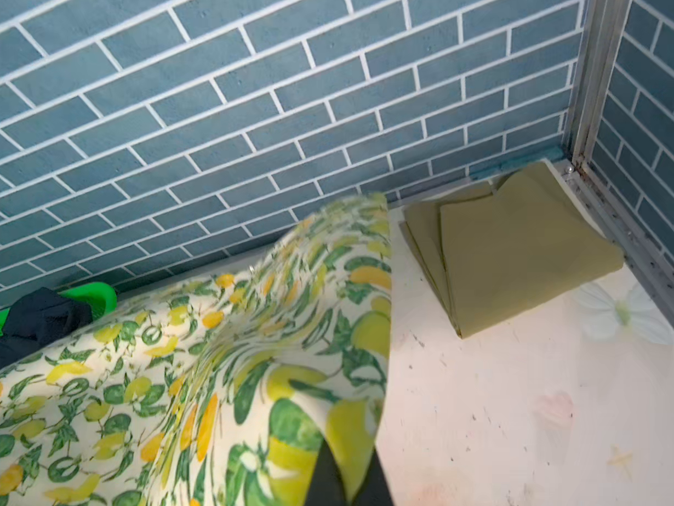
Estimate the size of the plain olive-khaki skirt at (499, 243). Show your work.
True span ~ 23.1 cm
Opposite edges: (425, 276), (577, 209)
Apparent span = sqrt((577 - 425)**2 + (276 - 209)**2) = 166 px
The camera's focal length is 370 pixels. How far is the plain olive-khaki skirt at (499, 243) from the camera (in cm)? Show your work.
Depth = focal length * true span / apparent span = 370 * 23.1 / 166 = 51.5 cm
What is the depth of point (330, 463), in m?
0.08
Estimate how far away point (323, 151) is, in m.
0.57
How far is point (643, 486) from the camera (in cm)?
36.2
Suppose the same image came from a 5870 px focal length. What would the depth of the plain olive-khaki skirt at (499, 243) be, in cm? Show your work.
Depth = focal length * true span / apparent span = 5870 * 23.1 / 166 = 816.8 cm
